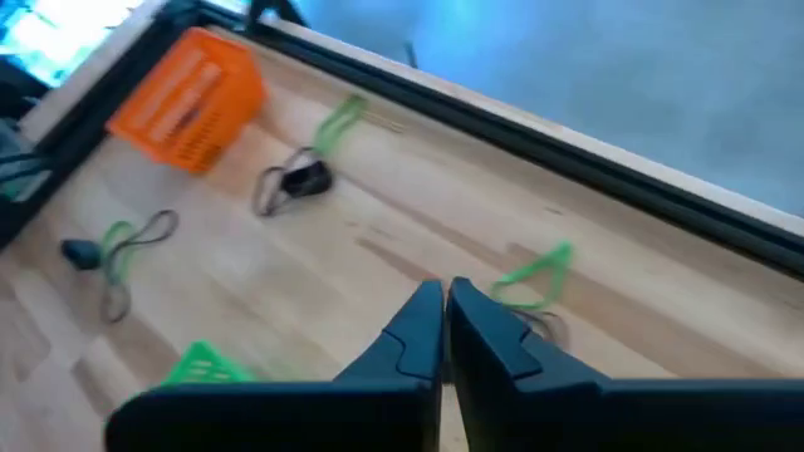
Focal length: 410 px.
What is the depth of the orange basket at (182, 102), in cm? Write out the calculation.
True size ≈ 12.2 cm
Opposite edges: (153, 67), (235, 138)
Apparent size = √((235 − 153)² + (138 − 67)²) = 108 px
Depth = focal length × true size ÷ apparent size = 410 × 12.2 ÷ 108 = 46.3 cm
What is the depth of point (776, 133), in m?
1.138
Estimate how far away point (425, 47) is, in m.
1.612
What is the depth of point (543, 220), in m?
0.329
